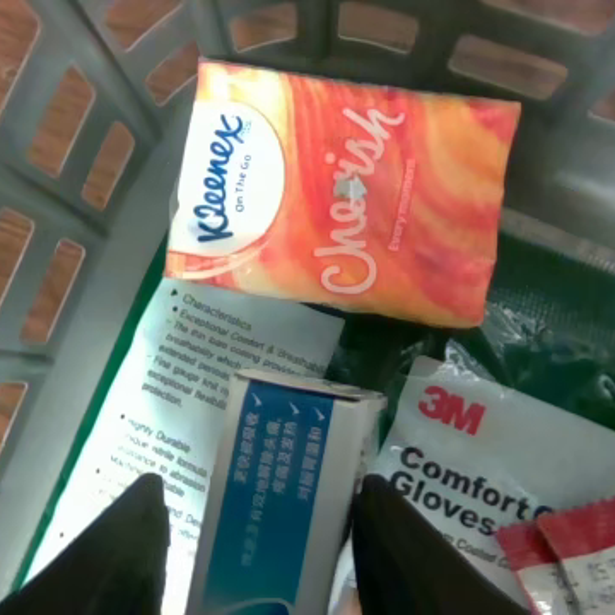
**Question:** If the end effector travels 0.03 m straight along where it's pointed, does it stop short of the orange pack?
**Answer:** yes

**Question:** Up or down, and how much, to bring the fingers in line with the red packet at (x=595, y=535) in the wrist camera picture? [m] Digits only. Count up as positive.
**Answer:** -0.030

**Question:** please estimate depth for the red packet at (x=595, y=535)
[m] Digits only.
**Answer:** 0.126

